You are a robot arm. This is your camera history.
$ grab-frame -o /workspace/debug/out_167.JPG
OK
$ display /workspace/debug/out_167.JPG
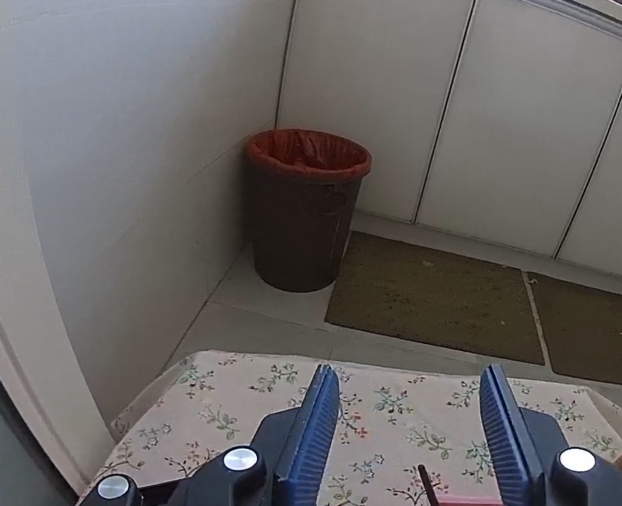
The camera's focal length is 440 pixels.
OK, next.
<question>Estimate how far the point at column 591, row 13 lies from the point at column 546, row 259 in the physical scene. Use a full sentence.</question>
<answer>As the crow flies, the point at column 546, row 259 to the point at column 591, row 13 is 0.676 meters.</answer>
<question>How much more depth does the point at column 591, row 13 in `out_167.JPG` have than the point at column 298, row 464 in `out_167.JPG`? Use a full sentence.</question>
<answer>The point at column 591, row 13 in `out_167.JPG` sits deeper in the scene than the point at column 298, row 464 in `out_167.JPG`, by 0.629 meters.</answer>
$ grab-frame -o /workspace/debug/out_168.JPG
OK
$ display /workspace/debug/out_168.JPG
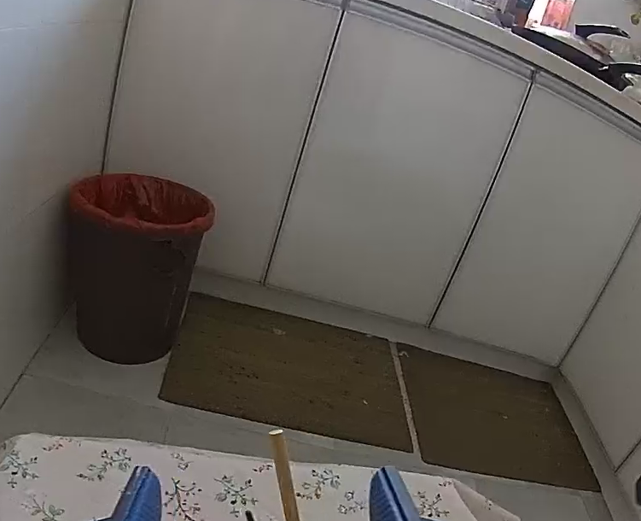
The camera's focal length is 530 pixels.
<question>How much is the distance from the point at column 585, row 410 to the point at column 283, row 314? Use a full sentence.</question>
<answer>Between the point at column 585, row 410 and the point at column 283, row 314, the distance is 0.778 meters.</answer>
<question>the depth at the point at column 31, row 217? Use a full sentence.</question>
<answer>From the viewpoint of this photo, the point at column 31, row 217 is 0.739 meters away.</answer>
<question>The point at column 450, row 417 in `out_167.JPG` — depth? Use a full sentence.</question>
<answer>The depth at the point at column 450, row 417 in `out_167.JPG` is 0.398 meters.</answer>
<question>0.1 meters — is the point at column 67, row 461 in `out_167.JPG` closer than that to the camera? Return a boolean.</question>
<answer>false</answer>
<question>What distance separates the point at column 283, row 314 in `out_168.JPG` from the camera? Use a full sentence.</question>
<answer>From where the picture was taken, the point at column 283, row 314 in `out_168.JPG` is about 1.238 meters away.</answer>
